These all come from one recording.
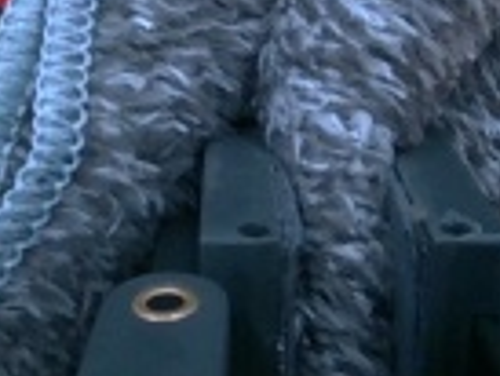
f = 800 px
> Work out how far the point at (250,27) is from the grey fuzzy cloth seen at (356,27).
0.5in.
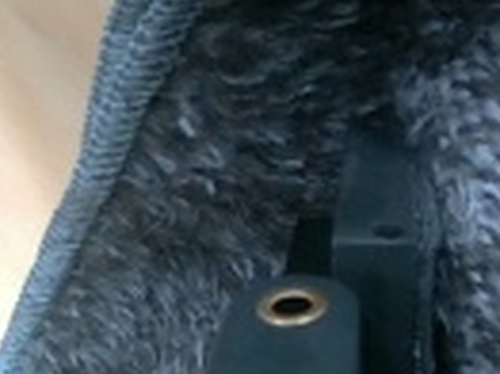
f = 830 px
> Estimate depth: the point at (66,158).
9.8in.
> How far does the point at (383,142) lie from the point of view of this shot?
3.7in.
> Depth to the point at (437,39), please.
3.6in.
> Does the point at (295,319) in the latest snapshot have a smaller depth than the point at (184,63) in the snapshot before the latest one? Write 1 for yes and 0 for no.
1
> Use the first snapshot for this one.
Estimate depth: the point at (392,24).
3.4in.
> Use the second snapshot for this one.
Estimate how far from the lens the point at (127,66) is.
3.9in.
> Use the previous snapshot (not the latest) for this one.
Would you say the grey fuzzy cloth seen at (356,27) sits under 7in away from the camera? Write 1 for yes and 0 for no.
1
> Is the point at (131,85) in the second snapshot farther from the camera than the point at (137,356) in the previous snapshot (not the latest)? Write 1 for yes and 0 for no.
1
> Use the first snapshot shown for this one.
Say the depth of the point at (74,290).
3.6in.
